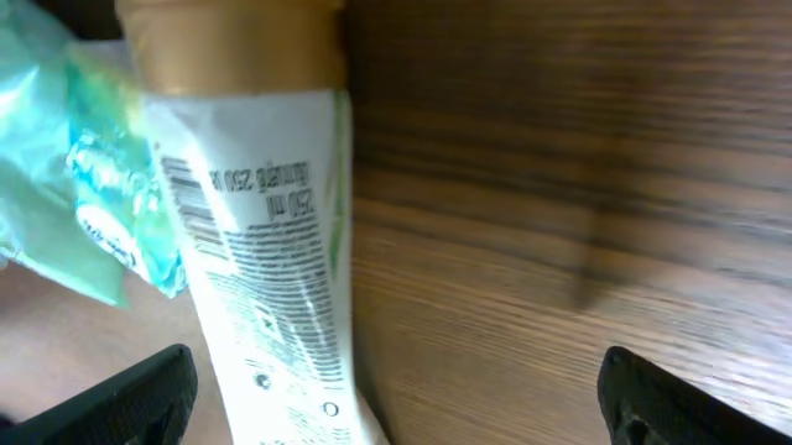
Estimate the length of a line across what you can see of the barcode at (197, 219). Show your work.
Real size ≈ 2.5 cm
Endpoints: (175, 158), (212, 257)
Apparent size = √((212 - 175)² + (257 - 158)²) = 106 px
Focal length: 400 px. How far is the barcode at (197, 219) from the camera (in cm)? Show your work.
Depth = focal length · real size / apparent size = 400 · 2.5 / 106 = 9.4 cm
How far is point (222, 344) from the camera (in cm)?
11.9
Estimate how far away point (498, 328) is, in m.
0.12
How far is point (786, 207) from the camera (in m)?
0.08
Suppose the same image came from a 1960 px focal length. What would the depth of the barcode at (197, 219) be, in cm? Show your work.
Depth = focal length · real size / apparent size = 1960 · 2.5 / 106 = 46.2 cm
